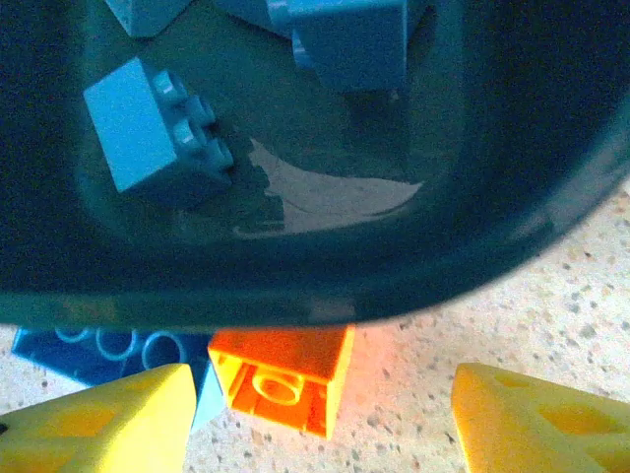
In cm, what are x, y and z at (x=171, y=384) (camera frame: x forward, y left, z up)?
(8.1, 3.1, -3.1)

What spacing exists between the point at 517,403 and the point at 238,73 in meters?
0.12

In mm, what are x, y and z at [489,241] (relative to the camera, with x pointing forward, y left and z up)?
(46, -21, 0)

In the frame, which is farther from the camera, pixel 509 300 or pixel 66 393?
pixel 66 393

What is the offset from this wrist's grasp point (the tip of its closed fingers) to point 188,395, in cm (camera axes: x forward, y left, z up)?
(-0.3, 3.2, -0.2)

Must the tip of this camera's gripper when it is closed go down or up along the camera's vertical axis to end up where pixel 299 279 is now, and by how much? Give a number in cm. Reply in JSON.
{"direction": "up", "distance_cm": 2.9}

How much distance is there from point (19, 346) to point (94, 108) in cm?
7.6

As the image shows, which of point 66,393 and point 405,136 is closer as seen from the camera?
point 405,136

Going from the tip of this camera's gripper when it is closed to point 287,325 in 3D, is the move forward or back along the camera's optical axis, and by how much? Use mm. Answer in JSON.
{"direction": "back", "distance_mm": 42}

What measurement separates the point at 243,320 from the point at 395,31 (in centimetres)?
5.7

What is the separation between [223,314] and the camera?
0.176 feet

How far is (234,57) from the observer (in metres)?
0.13

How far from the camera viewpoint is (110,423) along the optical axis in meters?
0.07

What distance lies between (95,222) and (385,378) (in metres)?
0.11

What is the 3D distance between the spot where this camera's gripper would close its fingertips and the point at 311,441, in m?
0.04

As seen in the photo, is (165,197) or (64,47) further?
(64,47)

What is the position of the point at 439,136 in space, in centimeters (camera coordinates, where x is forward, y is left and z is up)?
(10.7, -3.4, 2.9)

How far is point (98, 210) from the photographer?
5.22 inches

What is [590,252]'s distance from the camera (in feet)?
0.34

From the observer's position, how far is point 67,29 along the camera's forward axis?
0.14 metres

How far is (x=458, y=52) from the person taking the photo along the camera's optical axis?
0.11 meters

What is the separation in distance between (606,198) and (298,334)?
7.2cm

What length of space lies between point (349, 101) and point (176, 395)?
9.2cm

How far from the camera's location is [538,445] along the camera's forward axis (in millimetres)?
59

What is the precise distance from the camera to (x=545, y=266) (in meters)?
0.11
